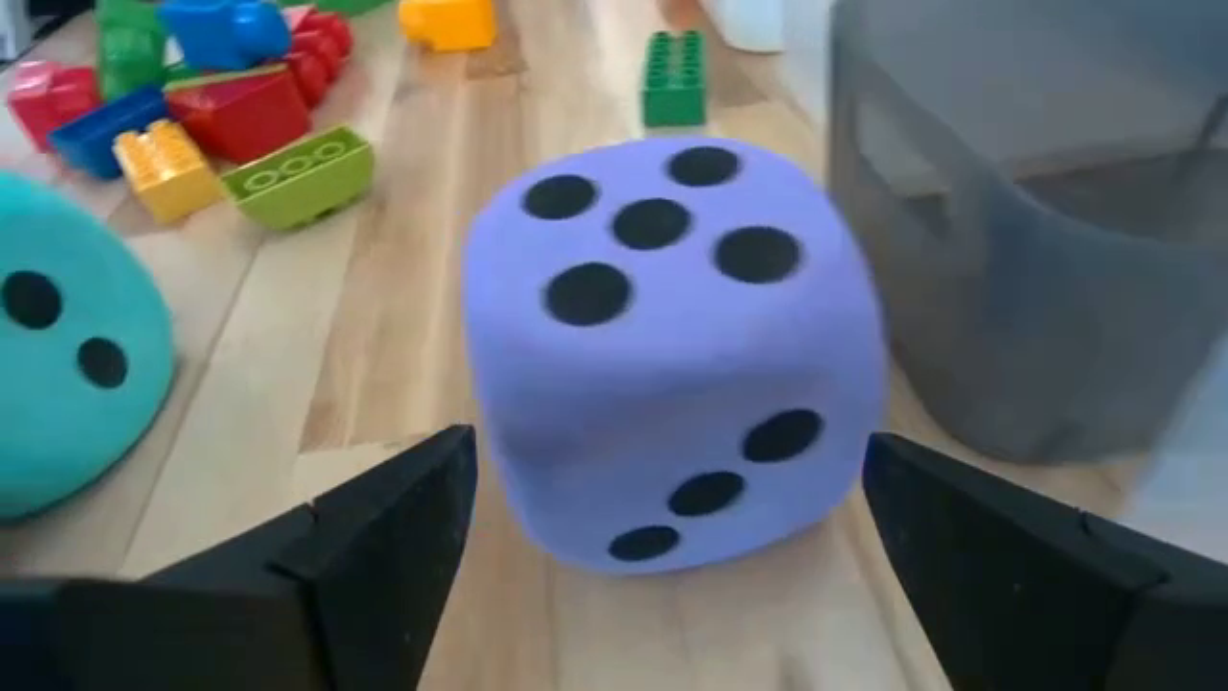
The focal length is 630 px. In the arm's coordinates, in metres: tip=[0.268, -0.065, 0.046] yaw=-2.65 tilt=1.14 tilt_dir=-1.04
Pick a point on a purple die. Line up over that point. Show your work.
Purple die: at (672, 306)
Spot straight below the gripper: (677, 489)
Error right in the picture ≈ 0.001 m
Error up in the picture ≈ 0.019 m
Picture right, in the arm's axes = (cos(yaw), sin(yaw)) = (cos(-2.65), sin(-2.65)) = (-0.882, -0.472)
Picture up, in the arm's axes = (-sin(yaw), cos(yaw)) = (0.472, -0.882)
Move = error right · picture right + error up · picture up = 0.001 · (-0.882, -0.472) + 0.019 · (0.472, -0.882) = (0.008, -0.017) m
Target = tip + move = (0.268, -0.065) + (0.008, -0.017) = (0.276, -0.082) m
Distance to move = √(0.008² + (-0.017)²) = 0.019 m
Lined up to begin with (within 0.02 m)? 0.019 < 0.02, so yes
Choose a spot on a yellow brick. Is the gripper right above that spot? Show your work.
Yellow brick: at (167, 171)
Spot straight below the gripper: (677, 489)
Error right in the picture ≈ -0.228 m
Error up in the picture ≈ 0.203 m
Picture right, in the arm's axes = (cos(yaw), sin(yaw)) = (cos(-2.65), sin(-2.65)) = (-0.882, -0.472)
Picture up, in the arm's axes = (-sin(yaw), cos(yaw)) = (0.472, -0.882)
Move = error right · picture right + error up · picture up = -0.228 · (-0.882, -0.472) + 0.203 · (0.472, -0.882) = (0.297, -0.071) m
Target = tip + move = (0.268, -0.065) + (0.297, -0.071) = (0.565, -0.136) m
Distance to move = √(0.297² + (-0.071)²) = 0.305 m
Lined up (within 0.02 m)? 0.305 ≥ 0.02, so no
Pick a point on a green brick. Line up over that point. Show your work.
Green brick: at (672, 93)
Spot straight below the gripper: (677, 489)
Error right in the picture ≈ 0.013 m
Error up in the picture ≈ 0.236 m
Picture right, in the arm's axes = (cos(yaw), sin(yaw)) = (cos(-2.65), sin(-2.65)) = (-0.882, -0.472)
Picture up, in the arm's axes = (-sin(yaw), cos(yaw)) = (0.472, -0.882)
Move = error right · picture right + error up · picture up = 0.013 · (-0.882, -0.472) + 0.236 · (0.472, -0.882) = (0.100, -0.214) m
Target = tip + move = (0.268, -0.065) + (0.100, -0.214) = (0.368, -0.279) m
Distance to move = √(0.100² + (-0.214)²) = 0.236 m
Lined up to begin with (within 0.02 m)? 0.236 ≥ 0.02, so no
